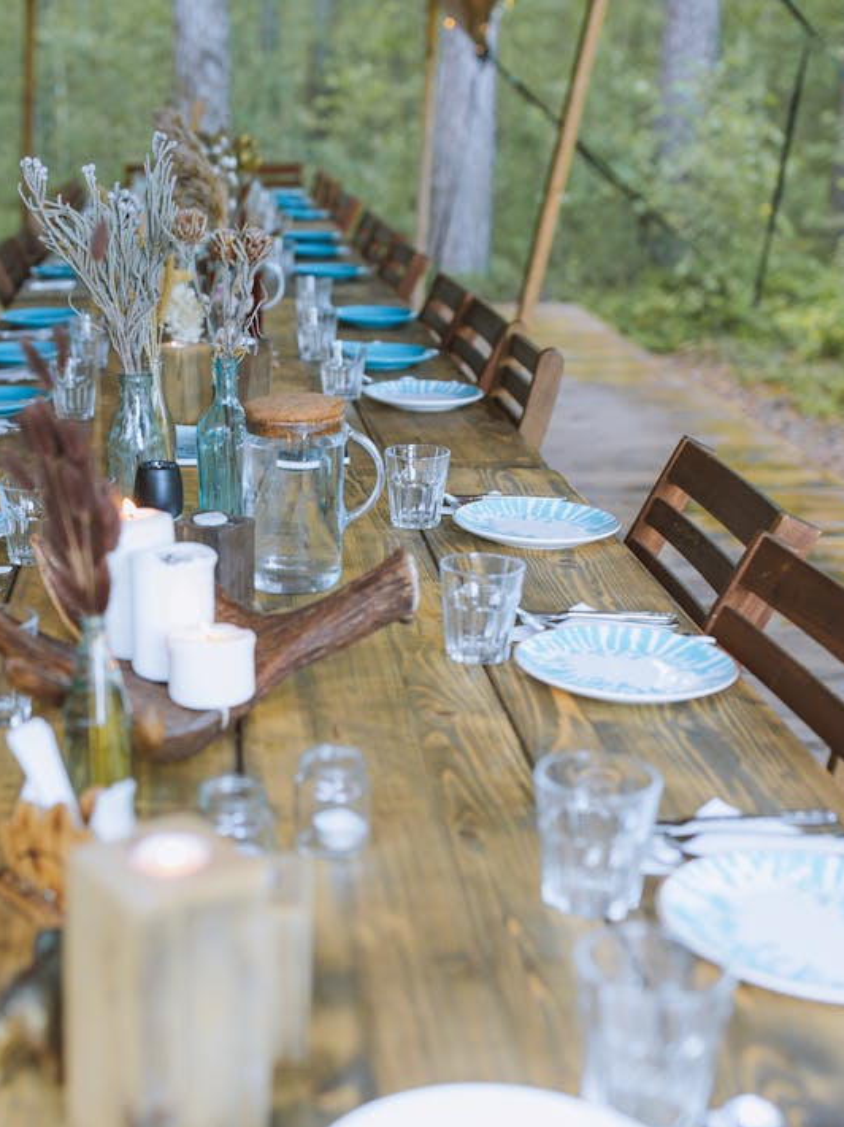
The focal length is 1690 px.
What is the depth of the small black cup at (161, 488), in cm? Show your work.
Opposite edges: (173, 460), (173, 517)
True size ≈ 7.8 cm
Size in pixels = 517 − 460 = 57 px
Distance from the camera = focal length × true size / size in pixels = 1690 × 7.8 / 57 = 231.3 cm
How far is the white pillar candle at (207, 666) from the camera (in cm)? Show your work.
Opposite edges: (169, 668), (255, 668)
True size ≈ 9.0 cm
Size in pixels = 255 − 169 = 86 px
Distance from the camera = focal length × true size / size in pixels = 1690 × 9.0 / 86 = 176.9 cm
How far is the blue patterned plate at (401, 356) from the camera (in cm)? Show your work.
Opposite edges: (365, 355), (437, 355)
True size ≈ 17.6 cm
Size in pixels = 437 − 365 = 72 px
Distance from the camera = focal length × true size / size in pixels = 1690 × 17.6 / 72 = 413.1 cm
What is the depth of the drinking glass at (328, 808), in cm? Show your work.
Opposite edges: (334, 743), (334, 858)
True size ≈ 10.6 cm
Size in pixels = 858 − 743 = 115 px
Distance from the camera = focal length × true size / size in pixels = 1690 × 10.6 / 115 = 155.8 cm
